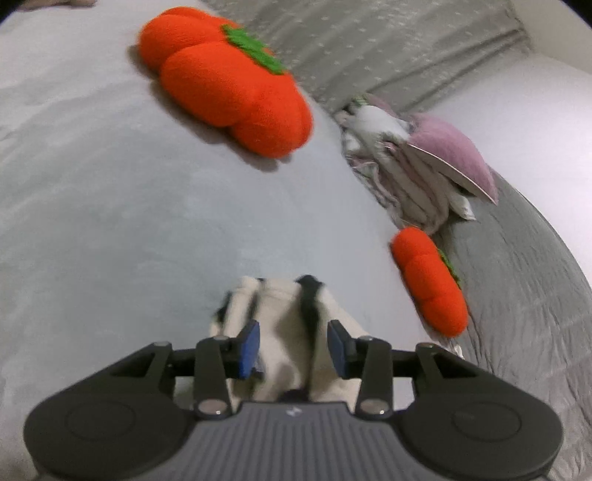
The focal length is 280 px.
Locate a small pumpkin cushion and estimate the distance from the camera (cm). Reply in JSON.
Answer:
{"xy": [429, 281], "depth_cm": 67.5}

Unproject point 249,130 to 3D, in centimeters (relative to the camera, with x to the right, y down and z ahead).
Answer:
(-6.4, -18.7, 36.2)

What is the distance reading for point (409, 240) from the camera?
2.452ft

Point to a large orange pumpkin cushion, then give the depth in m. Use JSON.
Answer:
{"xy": [226, 81], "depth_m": 0.300}

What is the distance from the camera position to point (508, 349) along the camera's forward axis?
2.293ft

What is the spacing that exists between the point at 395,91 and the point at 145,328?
2.560 meters

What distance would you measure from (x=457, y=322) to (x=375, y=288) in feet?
1.174

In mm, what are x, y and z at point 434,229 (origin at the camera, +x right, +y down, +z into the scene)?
(606, -138, 1086)

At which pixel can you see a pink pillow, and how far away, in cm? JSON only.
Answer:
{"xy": [449, 147], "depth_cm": 82.9}

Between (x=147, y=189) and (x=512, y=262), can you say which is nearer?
(x=147, y=189)

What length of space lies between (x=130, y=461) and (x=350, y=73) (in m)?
2.484

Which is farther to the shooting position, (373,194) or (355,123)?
(355,123)

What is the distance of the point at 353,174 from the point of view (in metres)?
0.951

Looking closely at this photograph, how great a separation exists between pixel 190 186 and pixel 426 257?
64.1cm

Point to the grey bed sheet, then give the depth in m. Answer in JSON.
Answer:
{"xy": [111, 207], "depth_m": 0.186}

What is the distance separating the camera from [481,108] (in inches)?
62.47

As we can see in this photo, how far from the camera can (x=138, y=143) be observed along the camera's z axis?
238mm

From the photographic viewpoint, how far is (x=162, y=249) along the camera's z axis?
21.2 cm

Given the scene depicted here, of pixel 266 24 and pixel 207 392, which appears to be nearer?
pixel 207 392

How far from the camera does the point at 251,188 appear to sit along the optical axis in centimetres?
36.8

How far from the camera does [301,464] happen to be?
43 millimetres
